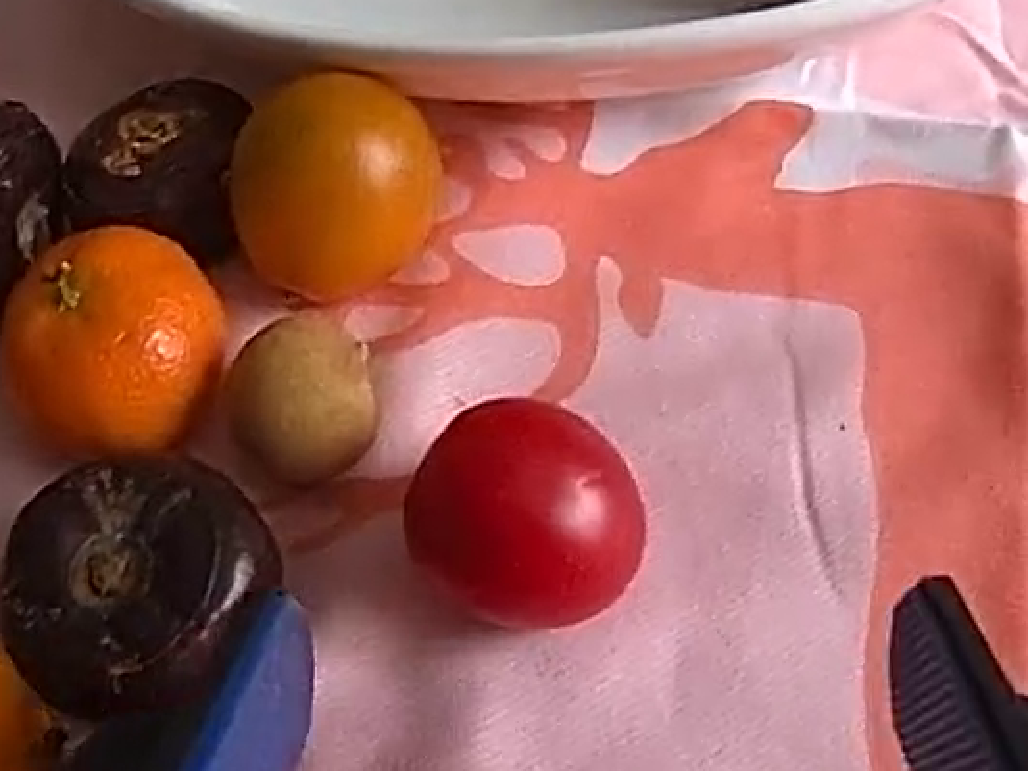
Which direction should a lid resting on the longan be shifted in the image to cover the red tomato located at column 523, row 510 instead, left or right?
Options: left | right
right
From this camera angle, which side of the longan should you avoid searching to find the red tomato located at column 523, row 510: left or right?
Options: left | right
left
